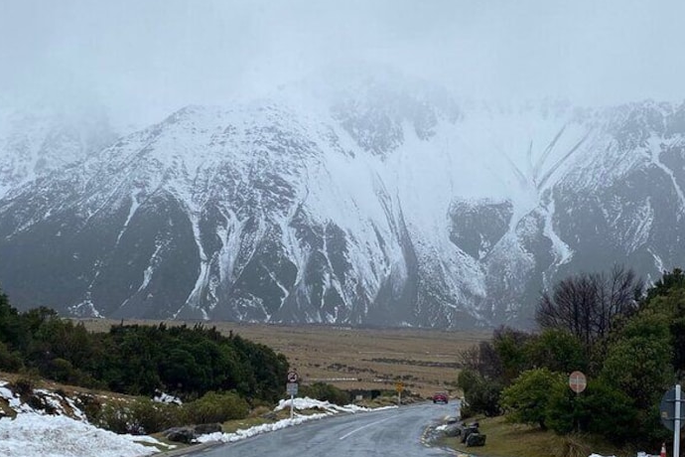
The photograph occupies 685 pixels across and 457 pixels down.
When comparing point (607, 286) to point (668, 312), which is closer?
point (668, 312)

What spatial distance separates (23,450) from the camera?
16075mm

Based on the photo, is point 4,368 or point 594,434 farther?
point 4,368

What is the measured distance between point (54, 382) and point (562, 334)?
23.2 metres

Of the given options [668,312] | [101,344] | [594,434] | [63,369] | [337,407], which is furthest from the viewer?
[337,407]

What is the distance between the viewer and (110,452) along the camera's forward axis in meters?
19.2

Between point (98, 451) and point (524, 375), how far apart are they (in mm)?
16823

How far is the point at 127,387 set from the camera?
46.3 metres

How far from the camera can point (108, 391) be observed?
136 ft

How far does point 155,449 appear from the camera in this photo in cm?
2207

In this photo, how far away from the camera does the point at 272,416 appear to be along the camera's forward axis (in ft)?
140

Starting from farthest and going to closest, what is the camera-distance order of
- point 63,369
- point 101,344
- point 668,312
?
point 101,344 → point 63,369 → point 668,312

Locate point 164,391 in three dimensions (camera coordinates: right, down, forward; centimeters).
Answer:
(-1080, 991, 4944)

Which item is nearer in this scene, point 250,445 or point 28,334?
point 250,445

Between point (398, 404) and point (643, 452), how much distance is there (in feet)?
157

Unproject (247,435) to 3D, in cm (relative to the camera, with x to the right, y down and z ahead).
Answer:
(-375, 818, 3213)

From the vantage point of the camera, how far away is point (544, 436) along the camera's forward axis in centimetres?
2788

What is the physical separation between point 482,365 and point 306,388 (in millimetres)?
15132

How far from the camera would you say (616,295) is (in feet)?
142

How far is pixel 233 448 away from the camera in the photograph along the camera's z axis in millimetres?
24616

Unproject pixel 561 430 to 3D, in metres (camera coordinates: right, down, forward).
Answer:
(6.92, 6.38, 25.49)

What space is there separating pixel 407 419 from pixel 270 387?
1989 cm

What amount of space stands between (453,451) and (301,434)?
8.35m
